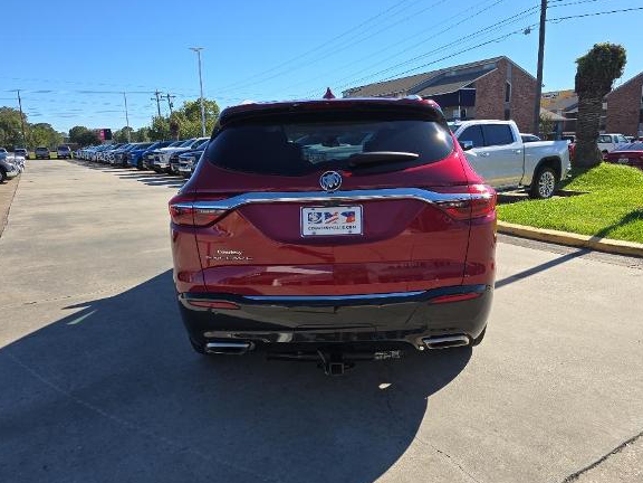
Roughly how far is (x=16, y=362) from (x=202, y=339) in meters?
1.99

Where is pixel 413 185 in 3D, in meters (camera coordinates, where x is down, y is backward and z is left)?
(-0.30, -2.72, -0.49)

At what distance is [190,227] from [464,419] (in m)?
1.93

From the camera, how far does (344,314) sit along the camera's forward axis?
2.72 metres

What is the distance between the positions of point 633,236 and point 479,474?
20.2 feet

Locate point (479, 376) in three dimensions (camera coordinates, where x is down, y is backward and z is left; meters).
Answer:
(0.93, -3.51, -1.10)

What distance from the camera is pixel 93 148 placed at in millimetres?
66183

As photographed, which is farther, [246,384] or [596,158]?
[596,158]

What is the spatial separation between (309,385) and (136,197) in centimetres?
1452

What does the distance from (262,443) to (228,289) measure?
0.87 m

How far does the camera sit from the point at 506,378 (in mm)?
3455

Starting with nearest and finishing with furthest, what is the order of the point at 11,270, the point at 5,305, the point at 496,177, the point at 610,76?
the point at 5,305, the point at 11,270, the point at 496,177, the point at 610,76

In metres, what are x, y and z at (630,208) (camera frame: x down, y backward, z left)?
(-0.60, -9.17, -5.65)

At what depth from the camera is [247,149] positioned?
294cm

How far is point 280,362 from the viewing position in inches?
152

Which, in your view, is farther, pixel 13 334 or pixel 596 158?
pixel 596 158

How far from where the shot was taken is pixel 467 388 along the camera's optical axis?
3.34 metres

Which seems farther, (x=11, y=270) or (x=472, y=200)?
(x=11, y=270)

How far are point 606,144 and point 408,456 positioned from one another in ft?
129

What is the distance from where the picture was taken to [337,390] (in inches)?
134

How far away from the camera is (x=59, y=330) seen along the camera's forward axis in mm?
4656

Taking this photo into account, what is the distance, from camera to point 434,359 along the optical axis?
3.82 meters

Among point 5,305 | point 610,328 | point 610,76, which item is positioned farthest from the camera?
point 610,76
